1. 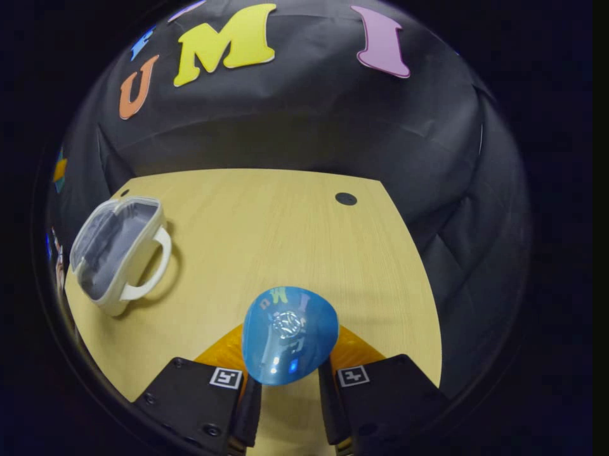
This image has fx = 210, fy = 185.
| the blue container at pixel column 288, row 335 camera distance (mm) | 78 |
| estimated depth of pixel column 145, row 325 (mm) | 203 |
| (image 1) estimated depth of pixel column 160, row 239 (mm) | 286 |
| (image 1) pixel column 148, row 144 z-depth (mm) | 524 |
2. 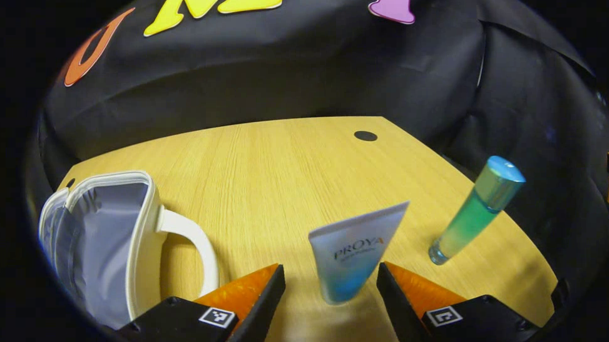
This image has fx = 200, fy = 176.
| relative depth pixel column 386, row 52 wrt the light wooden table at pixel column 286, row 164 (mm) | 66 |
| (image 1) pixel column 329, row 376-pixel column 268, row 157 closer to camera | pixel column 329, row 376 |
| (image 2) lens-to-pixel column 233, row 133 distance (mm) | 434 |
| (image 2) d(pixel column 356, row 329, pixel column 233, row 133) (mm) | 458 |
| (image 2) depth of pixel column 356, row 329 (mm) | 116 |
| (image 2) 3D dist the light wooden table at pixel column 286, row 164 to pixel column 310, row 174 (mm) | 49 |
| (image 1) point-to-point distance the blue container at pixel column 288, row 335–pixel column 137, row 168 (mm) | 842 |
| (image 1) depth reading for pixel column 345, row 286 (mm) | 291 |
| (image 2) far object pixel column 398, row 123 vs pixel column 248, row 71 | pixel column 398, row 123 |
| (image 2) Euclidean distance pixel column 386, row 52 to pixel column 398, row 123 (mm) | 251 |
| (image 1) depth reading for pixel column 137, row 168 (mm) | 562 |
